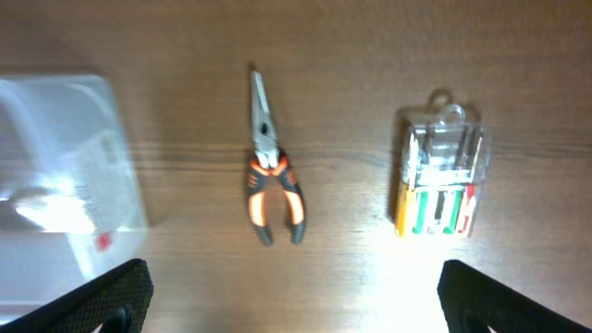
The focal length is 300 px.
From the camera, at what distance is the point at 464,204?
0.913ft

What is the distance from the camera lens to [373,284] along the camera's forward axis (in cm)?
34.0

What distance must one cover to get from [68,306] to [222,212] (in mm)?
241

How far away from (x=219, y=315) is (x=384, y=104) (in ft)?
1.02

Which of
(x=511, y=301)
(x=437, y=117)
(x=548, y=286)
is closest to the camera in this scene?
(x=511, y=301)

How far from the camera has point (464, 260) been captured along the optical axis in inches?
12.72

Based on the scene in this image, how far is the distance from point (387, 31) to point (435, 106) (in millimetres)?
75

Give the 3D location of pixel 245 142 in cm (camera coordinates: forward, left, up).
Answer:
(27.1, 4.3, 2.0)

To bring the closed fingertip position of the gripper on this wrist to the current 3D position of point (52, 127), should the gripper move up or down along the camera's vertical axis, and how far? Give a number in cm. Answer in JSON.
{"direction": "up", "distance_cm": 5.8}

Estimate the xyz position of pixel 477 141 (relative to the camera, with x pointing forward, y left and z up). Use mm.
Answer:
(266, -165, 21)

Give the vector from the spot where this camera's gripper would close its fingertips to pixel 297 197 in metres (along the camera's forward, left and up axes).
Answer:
(0.179, -0.004, 0.006)

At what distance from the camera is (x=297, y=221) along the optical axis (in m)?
0.28

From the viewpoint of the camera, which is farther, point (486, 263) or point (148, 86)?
point (486, 263)

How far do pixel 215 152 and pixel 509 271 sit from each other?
1.112ft

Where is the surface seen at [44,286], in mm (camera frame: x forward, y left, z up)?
(351, 293, -143)

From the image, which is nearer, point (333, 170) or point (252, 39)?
point (252, 39)

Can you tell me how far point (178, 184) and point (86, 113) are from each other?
9.8 centimetres

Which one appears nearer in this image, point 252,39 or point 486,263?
point 252,39

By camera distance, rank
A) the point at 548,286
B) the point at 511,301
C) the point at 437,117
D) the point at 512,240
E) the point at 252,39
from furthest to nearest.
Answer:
the point at 548,286 > the point at 512,240 > the point at 437,117 > the point at 252,39 > the point at 511,301

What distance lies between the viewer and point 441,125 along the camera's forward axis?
260 millimetres

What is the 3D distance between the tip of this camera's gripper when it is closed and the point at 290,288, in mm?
271

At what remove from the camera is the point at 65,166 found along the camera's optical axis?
0.19m

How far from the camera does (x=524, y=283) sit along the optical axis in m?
0.34

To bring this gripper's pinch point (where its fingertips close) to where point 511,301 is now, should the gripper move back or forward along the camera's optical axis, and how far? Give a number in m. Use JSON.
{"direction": "back", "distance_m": 0.028}

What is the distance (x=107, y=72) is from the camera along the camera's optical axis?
24.7 cm

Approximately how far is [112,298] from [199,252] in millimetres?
262

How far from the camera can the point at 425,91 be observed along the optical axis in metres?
0.25
